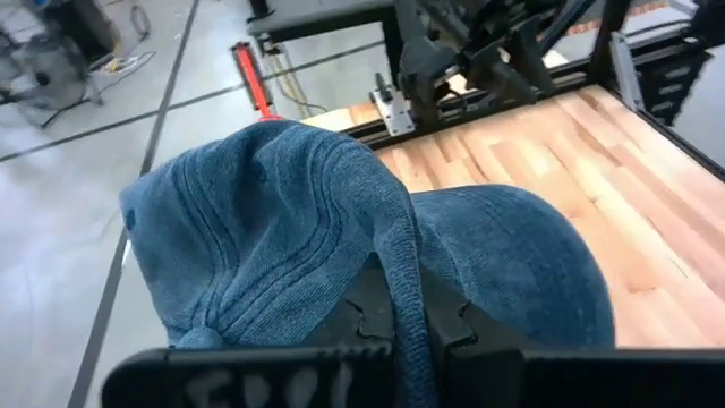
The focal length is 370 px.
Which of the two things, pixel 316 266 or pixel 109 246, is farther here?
pixel 109 246

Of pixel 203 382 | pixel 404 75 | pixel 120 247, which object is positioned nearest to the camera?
pixel 203 382

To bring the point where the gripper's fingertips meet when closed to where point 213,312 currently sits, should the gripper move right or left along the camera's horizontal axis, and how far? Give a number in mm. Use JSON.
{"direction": "left", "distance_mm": 60}

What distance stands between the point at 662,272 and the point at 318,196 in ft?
1.843

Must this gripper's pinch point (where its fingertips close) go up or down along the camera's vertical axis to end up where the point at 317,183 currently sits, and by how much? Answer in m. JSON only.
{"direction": "up", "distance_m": 0.027}

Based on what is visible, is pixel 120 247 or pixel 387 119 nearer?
pixel 387 119

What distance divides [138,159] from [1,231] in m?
0.900

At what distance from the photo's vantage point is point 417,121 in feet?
2.511

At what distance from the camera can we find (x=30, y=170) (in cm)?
270.0

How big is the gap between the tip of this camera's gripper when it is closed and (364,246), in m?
0.014

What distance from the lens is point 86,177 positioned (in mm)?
2494

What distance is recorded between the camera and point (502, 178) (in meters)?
0.652

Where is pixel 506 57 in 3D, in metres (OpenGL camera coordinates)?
(0.160, 0.170, -0.413)

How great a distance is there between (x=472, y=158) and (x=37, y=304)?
225.6 centimetres

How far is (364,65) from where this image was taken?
2.701 meters

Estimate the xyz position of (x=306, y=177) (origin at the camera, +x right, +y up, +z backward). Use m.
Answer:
(-0.020, 0.010, -0.125)

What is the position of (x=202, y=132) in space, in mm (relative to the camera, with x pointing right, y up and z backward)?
(-1146, 531, -2563)

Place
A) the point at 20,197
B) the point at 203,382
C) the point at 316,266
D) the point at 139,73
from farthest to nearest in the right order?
the point at 139,73 → the point at 20,197 → the point at 316,266 → the point at 203,382

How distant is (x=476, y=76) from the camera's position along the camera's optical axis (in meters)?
0.406

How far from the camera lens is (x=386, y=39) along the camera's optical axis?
0.985m

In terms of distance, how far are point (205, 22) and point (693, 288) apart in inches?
182.06

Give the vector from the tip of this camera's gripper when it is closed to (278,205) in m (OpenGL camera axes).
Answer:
(-0.041, 0.020, -0.022)

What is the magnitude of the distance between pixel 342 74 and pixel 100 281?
1.979m

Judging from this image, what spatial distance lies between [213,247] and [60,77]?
4.251 metres

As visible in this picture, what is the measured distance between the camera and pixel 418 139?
765 millimetres

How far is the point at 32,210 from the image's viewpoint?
2.375 m

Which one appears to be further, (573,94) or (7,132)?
(7,132)
